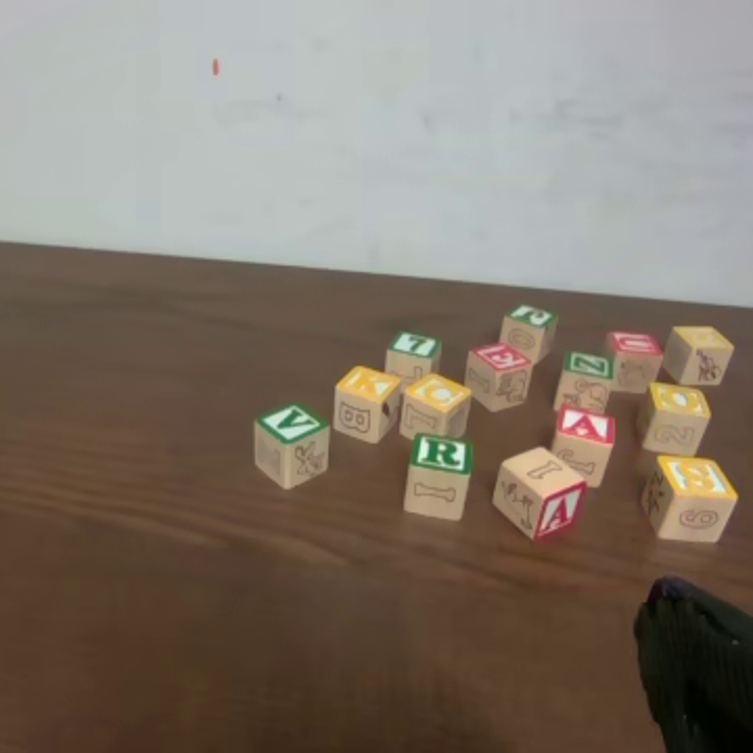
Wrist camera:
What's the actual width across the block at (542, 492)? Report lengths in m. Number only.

0.046

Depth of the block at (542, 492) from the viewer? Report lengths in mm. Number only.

321

